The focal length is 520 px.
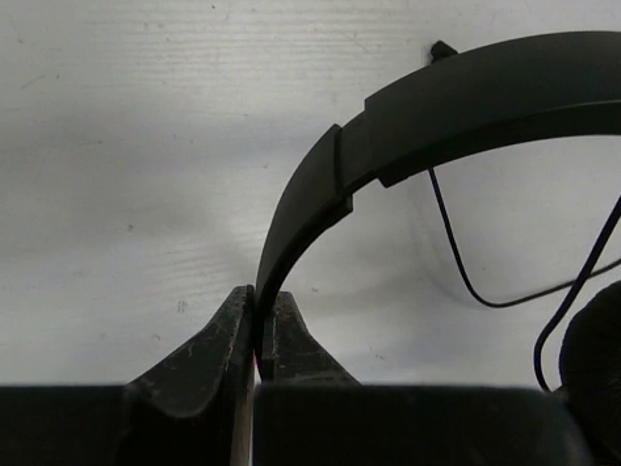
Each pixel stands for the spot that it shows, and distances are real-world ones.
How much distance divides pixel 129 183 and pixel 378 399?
0.212 m

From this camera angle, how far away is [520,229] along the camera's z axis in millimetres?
289

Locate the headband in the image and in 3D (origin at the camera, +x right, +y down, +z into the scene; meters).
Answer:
[503, 89], at (0.032, -0.023, 0.086)

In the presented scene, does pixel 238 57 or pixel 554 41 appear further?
pixel 238 57

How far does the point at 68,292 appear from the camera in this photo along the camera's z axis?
229mm

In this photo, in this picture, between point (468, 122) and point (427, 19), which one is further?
point (427, 19)

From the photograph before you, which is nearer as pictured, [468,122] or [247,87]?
[468,122]

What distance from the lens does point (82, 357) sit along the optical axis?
23.8 cm

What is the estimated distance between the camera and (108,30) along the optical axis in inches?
8.23

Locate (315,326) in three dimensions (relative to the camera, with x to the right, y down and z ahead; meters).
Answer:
(0.003, 0.049, 0.268)

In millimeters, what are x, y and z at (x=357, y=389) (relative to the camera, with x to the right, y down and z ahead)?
(3, 11, 35)

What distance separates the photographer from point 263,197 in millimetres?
244

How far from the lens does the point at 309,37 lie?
0.233 m

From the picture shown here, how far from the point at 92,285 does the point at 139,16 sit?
0.392 ft

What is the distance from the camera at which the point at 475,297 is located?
0.289m

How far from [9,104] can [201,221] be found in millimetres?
93

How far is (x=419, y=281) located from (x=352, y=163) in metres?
0.193

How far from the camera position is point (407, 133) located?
0.091 m
